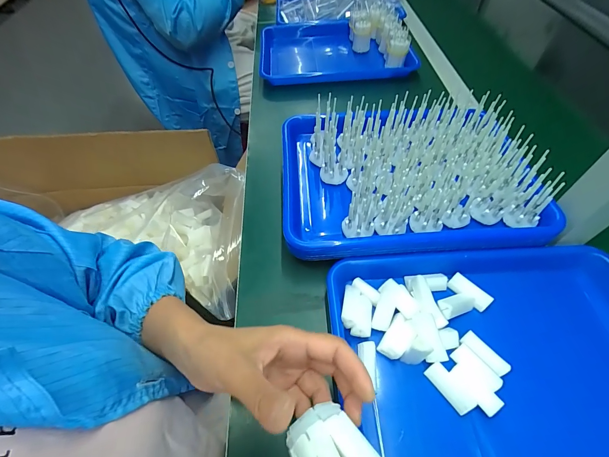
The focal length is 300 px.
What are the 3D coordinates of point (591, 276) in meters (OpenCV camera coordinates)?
(0.332, 0.055, 0.349)

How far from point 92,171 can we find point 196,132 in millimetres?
312

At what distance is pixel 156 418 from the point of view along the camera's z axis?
0.234 meters

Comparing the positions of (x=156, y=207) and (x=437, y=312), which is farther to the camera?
(x=156, y=207)

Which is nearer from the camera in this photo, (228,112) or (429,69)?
(429,69)

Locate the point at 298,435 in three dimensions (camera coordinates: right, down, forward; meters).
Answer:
(-0.004, 0.121, 0.176)

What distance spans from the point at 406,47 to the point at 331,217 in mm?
424

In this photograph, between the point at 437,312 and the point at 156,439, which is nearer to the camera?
the point at 156,439

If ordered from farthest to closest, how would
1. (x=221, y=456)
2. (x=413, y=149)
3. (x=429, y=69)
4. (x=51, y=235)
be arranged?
(x=429, y=69)
(x=413, y=149)
(x=221, y=456)
(x=51, y=235)

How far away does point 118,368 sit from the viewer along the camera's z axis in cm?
21.5

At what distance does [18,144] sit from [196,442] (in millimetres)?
757

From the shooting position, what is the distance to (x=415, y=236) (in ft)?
1.135

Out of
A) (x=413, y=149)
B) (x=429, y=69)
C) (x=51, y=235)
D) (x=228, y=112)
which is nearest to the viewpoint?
(x=51, y=235)

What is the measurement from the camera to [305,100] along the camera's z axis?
0.617 meters

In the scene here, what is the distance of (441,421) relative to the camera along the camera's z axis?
27.8 cm

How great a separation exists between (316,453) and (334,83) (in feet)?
2.101

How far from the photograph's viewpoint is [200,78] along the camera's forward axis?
0.961 metres

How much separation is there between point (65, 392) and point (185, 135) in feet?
1.828

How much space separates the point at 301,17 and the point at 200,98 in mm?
419

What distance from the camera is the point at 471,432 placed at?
0.272m

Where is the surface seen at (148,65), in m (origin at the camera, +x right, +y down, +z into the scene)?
(-0.493, -0.518, 0.956)

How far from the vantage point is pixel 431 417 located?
28.1 centimetres

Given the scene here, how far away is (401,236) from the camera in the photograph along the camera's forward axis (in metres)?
0.346
